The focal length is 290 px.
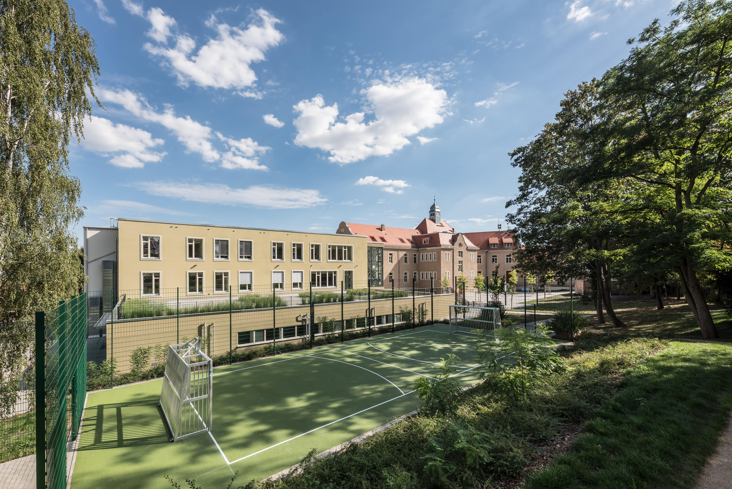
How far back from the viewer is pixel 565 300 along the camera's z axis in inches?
755

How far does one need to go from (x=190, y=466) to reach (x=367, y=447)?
10.3 ft

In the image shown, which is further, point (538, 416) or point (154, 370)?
point (154, 370)

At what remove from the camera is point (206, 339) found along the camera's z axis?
12.6m

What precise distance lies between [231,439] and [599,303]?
73.2 ft

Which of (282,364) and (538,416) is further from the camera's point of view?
(282,364)

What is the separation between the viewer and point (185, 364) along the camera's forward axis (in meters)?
5.77

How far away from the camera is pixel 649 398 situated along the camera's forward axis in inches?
211

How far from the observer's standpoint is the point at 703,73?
1110 centimetres

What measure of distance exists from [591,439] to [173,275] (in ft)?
81.4

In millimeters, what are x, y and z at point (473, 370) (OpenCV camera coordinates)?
(3754, 4393, 10266)

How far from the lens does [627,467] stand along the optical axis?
11.3 feet

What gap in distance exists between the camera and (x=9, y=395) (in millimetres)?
7254

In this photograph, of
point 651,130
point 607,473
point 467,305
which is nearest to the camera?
point 607,473

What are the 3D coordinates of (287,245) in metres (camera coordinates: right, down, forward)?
(-7.32, 0.09, 27.34)

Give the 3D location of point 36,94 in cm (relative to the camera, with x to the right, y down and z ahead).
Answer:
(-927, -421, 827)

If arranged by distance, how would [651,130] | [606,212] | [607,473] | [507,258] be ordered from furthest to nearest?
1. [507,258]
2. [606,212]
3. [651,130]
4. [607,473]

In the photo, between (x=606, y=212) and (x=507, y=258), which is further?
(x=507, y=258)

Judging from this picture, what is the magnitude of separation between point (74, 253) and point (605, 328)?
2467cm

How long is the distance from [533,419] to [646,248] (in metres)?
10.9

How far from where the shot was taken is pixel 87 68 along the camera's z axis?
34.7 feet

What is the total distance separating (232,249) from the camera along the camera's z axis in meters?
24.6

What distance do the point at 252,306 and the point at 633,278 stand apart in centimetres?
1762
